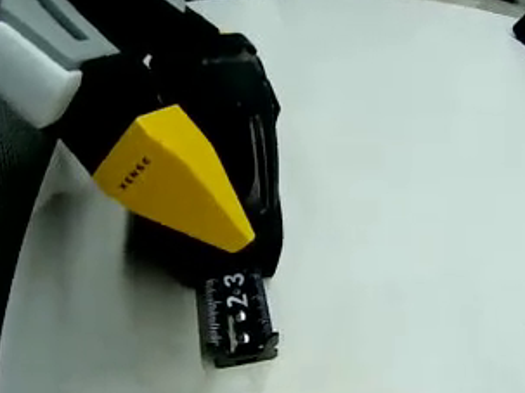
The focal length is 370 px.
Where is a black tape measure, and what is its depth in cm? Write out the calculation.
Position in the image: (236, 321)
Endpoints: (227, 273), (244, 362)
Size in pixels = sqrt((244 - 227)**2 + (362 - 273)**2) = 91 px
True size ~ 3.4 cm
Depth = focal length * true size / size in pixels = 370 * 3.4 / 91 = 13.8 cm
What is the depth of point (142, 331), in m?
0.145
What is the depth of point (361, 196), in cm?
18.1
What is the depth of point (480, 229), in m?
0.163
